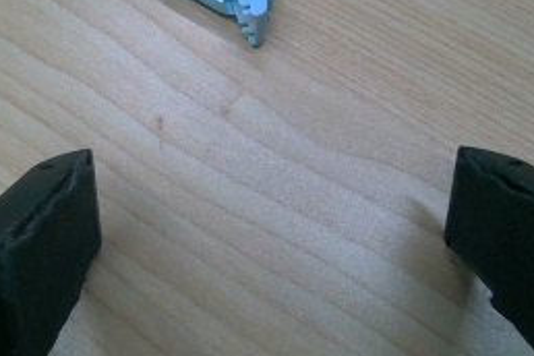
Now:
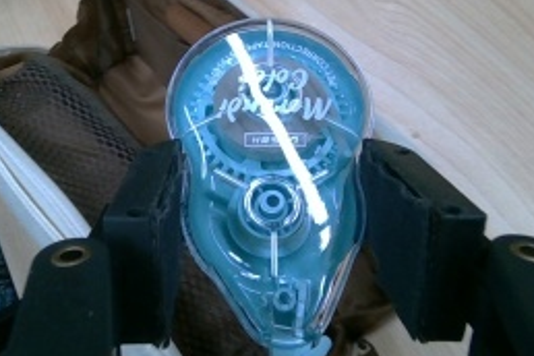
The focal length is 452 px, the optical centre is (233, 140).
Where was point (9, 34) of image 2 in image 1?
out of view
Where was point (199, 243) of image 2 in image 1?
moved
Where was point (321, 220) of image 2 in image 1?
moved
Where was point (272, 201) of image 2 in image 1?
moved
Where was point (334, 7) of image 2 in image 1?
out of view
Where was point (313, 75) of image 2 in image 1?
out of view
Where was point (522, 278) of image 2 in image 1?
on the gripper
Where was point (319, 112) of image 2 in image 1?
out of view
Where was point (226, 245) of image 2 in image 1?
moved
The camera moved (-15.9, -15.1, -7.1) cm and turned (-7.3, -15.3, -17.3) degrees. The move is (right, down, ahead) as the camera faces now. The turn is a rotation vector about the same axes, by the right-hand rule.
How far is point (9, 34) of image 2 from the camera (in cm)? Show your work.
Match in image 1: out of view, so can't triangulate
Estimated depth ≈ 31.4 cm
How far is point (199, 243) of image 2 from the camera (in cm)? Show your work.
Match in image 1: it moved, so can't triangulate
Estimated depth ≈ 9.8 cm
